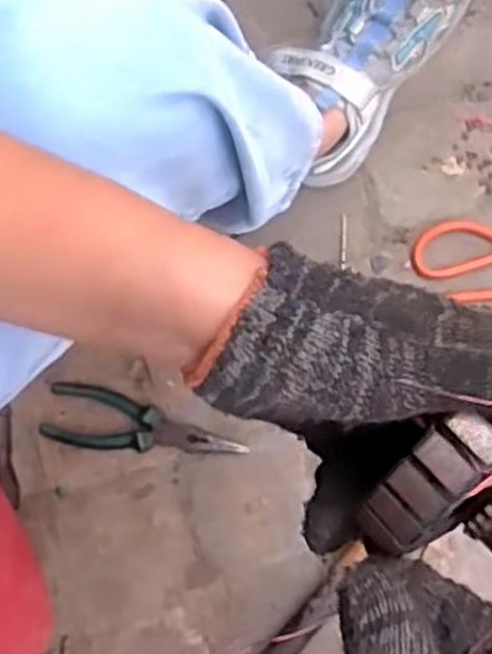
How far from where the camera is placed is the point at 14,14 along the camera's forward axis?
12.07 inches

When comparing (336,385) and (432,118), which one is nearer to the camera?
(336,385)

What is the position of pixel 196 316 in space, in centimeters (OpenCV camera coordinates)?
(-1.5, -0.3, 24.1)

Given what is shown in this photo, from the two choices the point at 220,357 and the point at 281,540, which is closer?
the point at 220,357

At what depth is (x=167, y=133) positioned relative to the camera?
0.340 meters

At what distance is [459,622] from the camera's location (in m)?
0.238

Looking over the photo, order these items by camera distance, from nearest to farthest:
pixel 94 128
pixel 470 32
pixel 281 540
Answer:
1. pixel 94 128
2. pixel 281 540
3. pixel 470 32

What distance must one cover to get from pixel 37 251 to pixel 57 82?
0.092 meters

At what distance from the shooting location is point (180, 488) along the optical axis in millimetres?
752

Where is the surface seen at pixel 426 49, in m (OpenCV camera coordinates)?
(0.151, -0.234, 0.669)

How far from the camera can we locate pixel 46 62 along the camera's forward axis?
303 mm

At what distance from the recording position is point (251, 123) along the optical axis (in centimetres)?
47.5

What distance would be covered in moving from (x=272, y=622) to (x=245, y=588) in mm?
38

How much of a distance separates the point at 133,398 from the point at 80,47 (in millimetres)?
491

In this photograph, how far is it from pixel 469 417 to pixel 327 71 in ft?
1.602

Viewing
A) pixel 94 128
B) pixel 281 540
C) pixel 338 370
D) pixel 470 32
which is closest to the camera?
pixel 338 370

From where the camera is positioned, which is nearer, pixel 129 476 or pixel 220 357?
pixel 220 357

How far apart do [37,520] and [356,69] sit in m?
0.493

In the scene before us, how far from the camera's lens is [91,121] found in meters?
0.306

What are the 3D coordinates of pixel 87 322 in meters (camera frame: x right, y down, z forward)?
(-0.052, -0.002, 0.263)

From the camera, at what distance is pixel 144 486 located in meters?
0.753

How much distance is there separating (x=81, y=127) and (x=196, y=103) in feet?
0.208

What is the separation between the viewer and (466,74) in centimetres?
80.8
